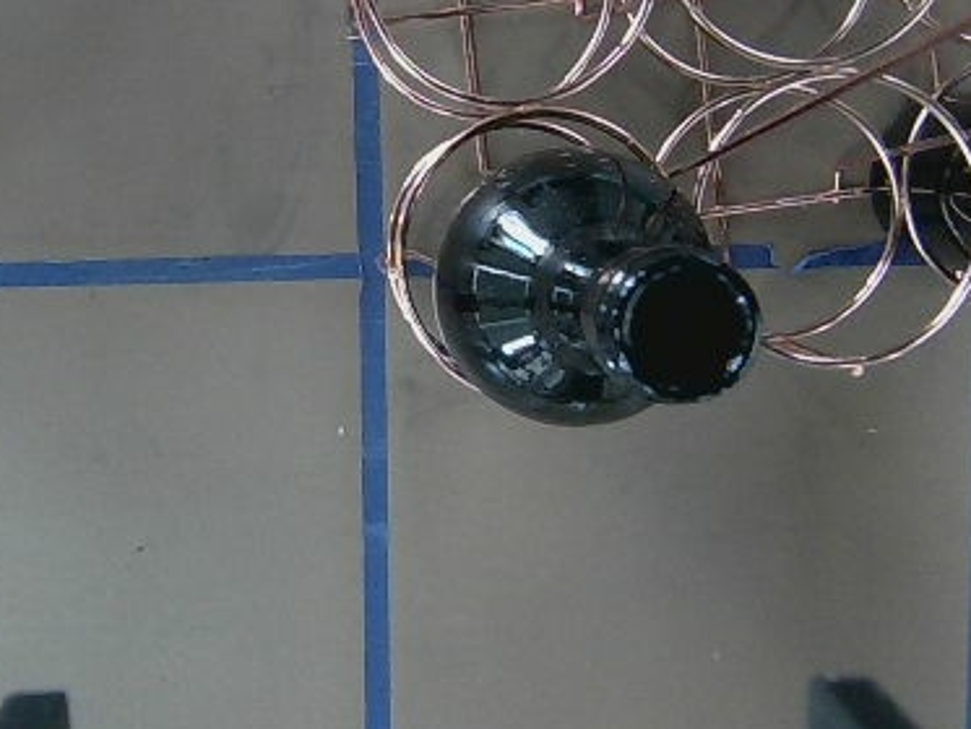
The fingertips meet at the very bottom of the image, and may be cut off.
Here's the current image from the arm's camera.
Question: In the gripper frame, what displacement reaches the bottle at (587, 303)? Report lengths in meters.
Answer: right: 0.035 m, up: 0.045 m, forward: 0.076 m

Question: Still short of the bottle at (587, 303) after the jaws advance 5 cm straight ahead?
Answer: yep

